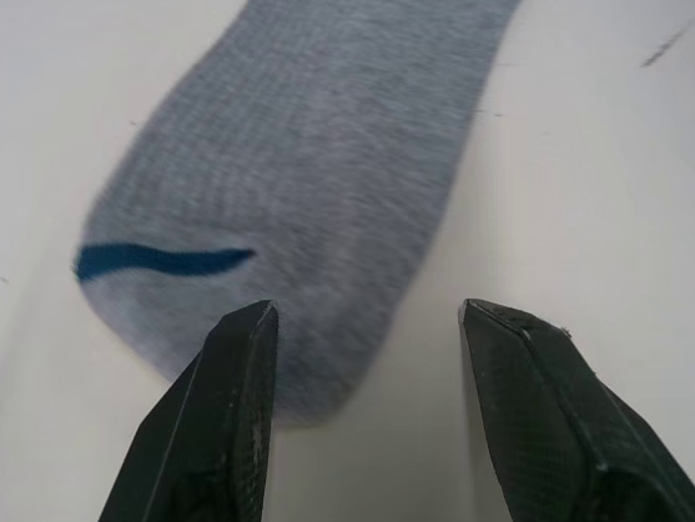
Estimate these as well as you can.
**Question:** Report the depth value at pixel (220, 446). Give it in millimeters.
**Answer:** ~59 millimeters

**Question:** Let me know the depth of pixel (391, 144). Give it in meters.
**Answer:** ~0.116 meters

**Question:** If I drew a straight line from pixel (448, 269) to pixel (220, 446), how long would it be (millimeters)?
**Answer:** ~64 millimeters

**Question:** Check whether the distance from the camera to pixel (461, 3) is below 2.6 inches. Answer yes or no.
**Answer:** No

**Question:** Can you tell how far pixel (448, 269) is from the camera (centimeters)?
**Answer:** ~10.7 centimeters

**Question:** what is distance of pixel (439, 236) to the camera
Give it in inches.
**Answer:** ~4.3 inches

